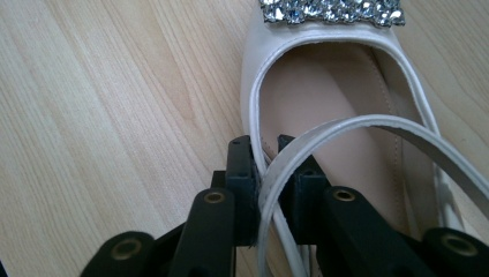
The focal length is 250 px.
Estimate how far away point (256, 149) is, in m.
0.090
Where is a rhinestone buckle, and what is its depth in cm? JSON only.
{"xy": [377, 12], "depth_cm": 8.4}
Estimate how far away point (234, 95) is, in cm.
13.6
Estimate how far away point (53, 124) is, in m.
0.137
